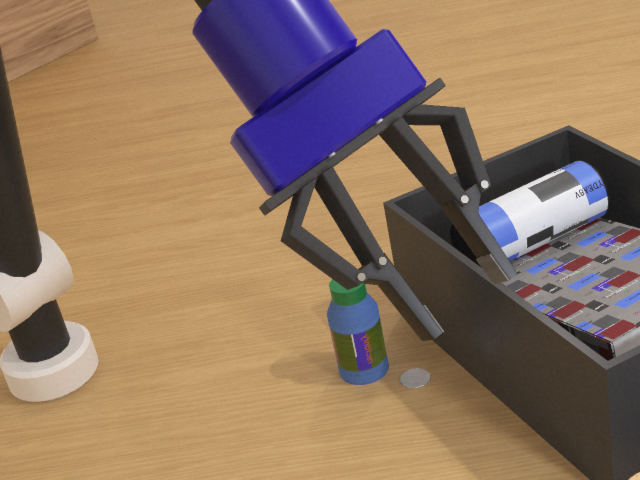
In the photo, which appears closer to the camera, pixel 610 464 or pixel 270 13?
pixel 270 13

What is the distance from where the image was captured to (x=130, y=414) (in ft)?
3.21

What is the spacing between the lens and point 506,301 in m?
0.83

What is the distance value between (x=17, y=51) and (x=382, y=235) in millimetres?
852

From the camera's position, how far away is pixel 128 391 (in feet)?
3.31

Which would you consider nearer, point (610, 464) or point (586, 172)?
point (610, 464)

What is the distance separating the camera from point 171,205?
51.27 inches

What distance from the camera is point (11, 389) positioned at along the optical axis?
1.02 m

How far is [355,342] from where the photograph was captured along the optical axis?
0.93 meters

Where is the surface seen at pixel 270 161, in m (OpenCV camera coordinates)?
(-0.027, -0.042, 0.601)

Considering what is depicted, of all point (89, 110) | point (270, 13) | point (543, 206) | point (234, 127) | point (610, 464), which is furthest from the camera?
point (89, 110)

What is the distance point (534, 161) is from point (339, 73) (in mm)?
448

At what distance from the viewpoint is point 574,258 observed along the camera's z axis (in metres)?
0.92

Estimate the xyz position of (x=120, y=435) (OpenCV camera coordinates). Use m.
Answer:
(-0.171, 0.168, 0.957)

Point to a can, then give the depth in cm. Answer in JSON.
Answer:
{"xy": [542, 210], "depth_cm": 93.3}

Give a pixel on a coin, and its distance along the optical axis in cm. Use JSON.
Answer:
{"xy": [415, 378], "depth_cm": 94.7}

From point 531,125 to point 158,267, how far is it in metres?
0.47

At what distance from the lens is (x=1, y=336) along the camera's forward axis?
1.13m

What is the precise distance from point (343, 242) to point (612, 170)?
0.983 ft
